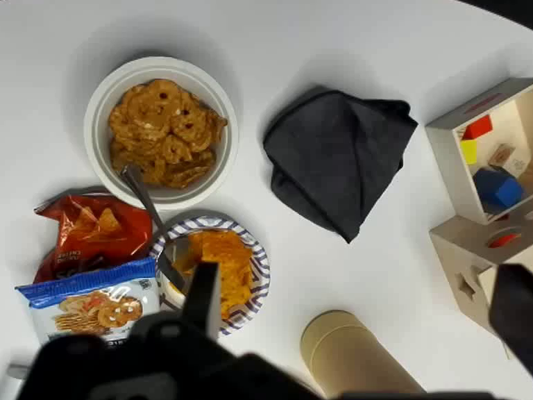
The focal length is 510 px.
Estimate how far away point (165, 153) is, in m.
0.55
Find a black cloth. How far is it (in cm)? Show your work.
Position in the image: (336, 139)
Endpoints: (294, 209), (366, 100)
Size in pixels = √((366 − 294)² + (209 − 100)²) = 131 px
True size ≈ 14.5 cm
Distance from the camera = focal length × true size / size in pixels = 510 × 14.5 / 131 = 56.5 cm
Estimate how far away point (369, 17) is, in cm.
59.2
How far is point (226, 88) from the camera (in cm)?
57.5
